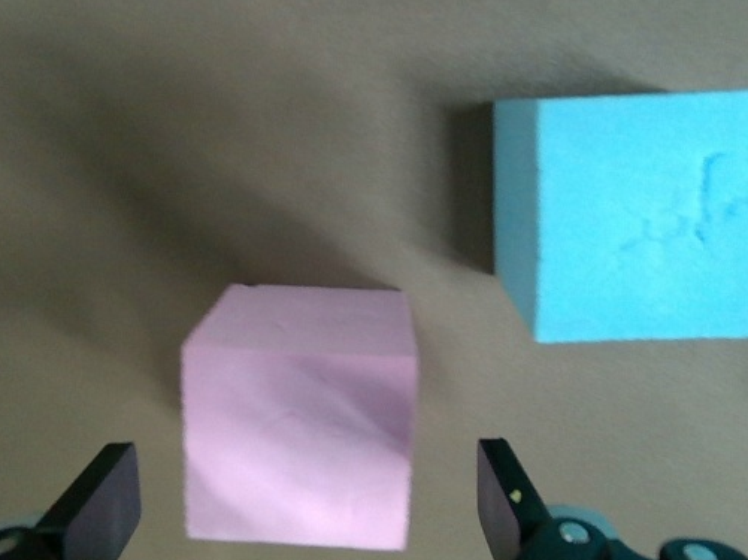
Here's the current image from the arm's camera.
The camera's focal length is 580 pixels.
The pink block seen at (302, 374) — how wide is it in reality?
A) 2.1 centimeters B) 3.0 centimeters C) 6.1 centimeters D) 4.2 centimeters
C) 6.1 centimeters

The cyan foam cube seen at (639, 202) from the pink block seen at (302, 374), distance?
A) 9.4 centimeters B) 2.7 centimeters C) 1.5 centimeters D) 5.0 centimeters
A) 9.4 centimeters

